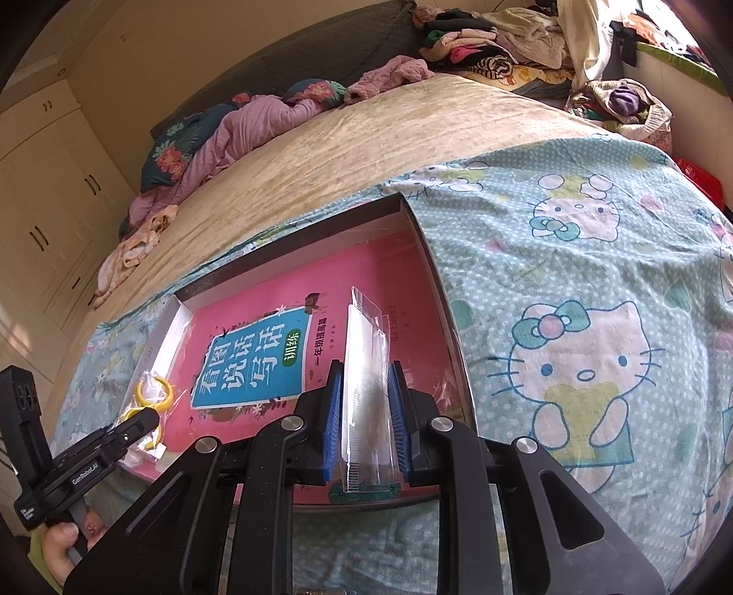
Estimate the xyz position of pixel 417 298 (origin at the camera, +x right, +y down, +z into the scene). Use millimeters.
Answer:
(37, -1, 192)

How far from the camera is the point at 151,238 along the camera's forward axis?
0.816m

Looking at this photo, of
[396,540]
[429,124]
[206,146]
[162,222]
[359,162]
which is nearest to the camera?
[396,540]

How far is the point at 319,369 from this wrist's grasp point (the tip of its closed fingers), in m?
0.059

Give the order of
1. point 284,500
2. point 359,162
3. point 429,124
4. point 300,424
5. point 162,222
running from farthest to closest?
1. point 162,222
2. point 429,124
3. point 359,162
4. point 300,424
5. point 284,500

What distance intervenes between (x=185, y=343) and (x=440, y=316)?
277mm

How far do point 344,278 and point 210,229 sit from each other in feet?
1.436

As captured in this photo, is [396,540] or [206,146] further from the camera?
[206,146]

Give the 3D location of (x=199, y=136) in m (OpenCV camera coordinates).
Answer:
(-0.823, -0.820, 1.049)

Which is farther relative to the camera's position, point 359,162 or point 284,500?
point 359,162

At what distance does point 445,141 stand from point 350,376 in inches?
16.44

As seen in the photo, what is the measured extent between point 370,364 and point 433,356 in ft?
0.150

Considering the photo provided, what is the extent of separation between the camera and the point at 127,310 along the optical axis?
0.474 m

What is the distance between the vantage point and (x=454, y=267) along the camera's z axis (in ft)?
0.646

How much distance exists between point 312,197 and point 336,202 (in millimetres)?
75

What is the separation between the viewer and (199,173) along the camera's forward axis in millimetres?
1144

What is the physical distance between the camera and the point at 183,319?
30.3cm

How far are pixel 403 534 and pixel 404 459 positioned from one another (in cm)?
7.6

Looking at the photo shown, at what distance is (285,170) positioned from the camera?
0.578 metres

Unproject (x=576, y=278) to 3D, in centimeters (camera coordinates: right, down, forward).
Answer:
(13.9, -1.4, 14.6)

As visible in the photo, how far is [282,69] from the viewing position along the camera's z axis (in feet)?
4.201

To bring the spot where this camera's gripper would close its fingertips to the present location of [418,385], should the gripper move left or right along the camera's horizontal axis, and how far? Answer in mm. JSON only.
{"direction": "right", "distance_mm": 29}

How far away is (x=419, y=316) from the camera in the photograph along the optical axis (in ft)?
0.591

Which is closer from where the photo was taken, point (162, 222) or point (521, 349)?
point (521, 349)

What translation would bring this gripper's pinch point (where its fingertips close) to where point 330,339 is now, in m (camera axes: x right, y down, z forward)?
(-0.024, -0.009, 0.063)

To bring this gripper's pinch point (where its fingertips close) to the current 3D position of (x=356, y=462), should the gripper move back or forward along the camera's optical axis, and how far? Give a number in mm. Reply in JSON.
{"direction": "back", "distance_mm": 34}

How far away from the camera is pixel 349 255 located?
256 mm
